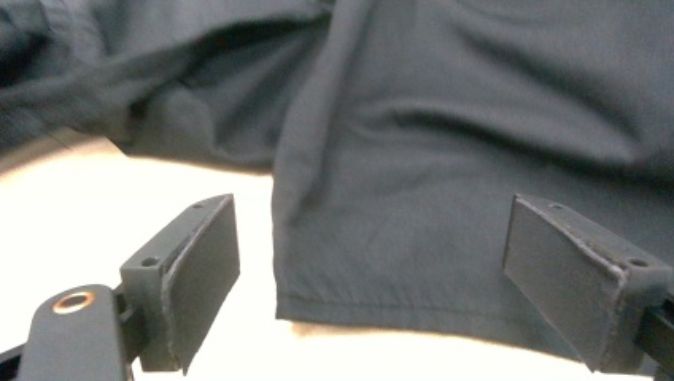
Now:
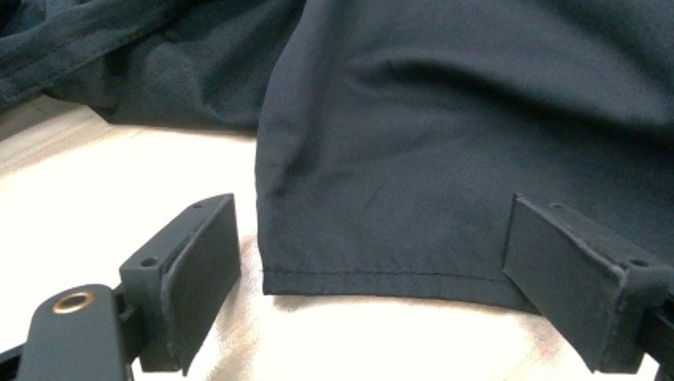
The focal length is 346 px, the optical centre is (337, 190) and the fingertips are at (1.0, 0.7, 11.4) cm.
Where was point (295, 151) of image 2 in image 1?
[309, 183]
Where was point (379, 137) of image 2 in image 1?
[381, 176]
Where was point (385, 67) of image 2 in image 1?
[389, 114]
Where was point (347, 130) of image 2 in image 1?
[353, 169]
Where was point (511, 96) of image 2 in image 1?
[502, 139]
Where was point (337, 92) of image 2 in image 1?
[344, 135]
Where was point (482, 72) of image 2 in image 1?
[477, 119]
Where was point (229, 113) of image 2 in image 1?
[239, 153]
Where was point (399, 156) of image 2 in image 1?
[400, 193]
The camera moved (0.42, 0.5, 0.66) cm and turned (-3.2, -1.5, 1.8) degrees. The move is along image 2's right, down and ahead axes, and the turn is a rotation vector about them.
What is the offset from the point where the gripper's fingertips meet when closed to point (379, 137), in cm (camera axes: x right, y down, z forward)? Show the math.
In image 1: (381, 176)
Lens distortion: small
Without the rotation = (381, 176) rotated by (3.2, 1.5, -1.8) degrees = (390, 155)
Parallax in y = 155 − 137 = 18 px
Pixels from centre = 155 − 190 = -35 px
Depth = (focal length × move down − pixels from centre × move ahead) / parallax = (346 × 0.5 − (-35) × 0.66) / 18 = (173 − (-23.1)) / 18 = 196.1 / 18 = 10.9 cm
Right of the camera = (x − centre x) × depth / focal length = (379 − 337) × 10.9 / 346 = 1.3 cm
Down from the camera = (y − centre y) × depth / focal length = (137 − 190) × 10.9 / 346 = -1.7 cm
From the fingertips = (right, down, depth) − fingertips = (1.3, -1.7, 10.9) − (1.0, 0.7, 11.4) = (0.3, -2.4, -0.5) cm
Between the fingers? no
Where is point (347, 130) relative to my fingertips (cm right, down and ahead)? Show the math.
In image 1: (353, 169)
Lens distortion: small
Without the rotation = (353, 169) rotated by (3.2, 1.5, -1.8) degrees = (361, 149)
Parallax in y = 149 − 130 = 19 px
Pixels from centre = 149 − 190 = -41 px
Depth = (focal length × move down − pixels from centre × move ahead) / parallax = (346 × 0.5 − (-41) × 0.66) / 19 = (173 − (-27.06)) / 19 = 200.06 / 19 = 10.5 cm
Right of the camera = (x − centre x) × depth / focal length = (347 − 337) × 10.5 / 346 = 0.3 cm
Down from the camera = (y − centre y) × depth / focal length = (130 − 190) × 10.5 / 346 = -1.8 cm
From the fingertips = (right, down, depth) − fingertips = (0.3, -1.8, 10.5) − (1.0, 0.7, 11.4) = (-0.7, -2.5, -0.9) cm
Between the fingers? no
